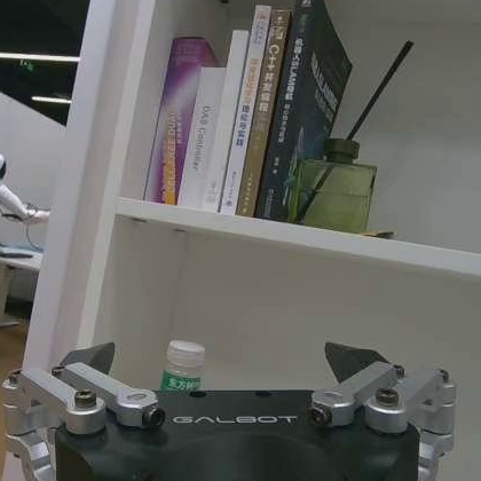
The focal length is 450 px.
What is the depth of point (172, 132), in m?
0.527
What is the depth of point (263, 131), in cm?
48.7
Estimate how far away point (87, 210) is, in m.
0.773
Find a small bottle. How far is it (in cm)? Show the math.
Position in the image: (184, 364)
Endpoints: (166, 364), (202, 369)
Span in the image = √((202 - 166)² + (369 - 364)²) = 36 px
Real span ≈ 3.8 cm
Depth = focal length × real span / span in the image = 450 × 3.8 / 36 = 47.5 cm
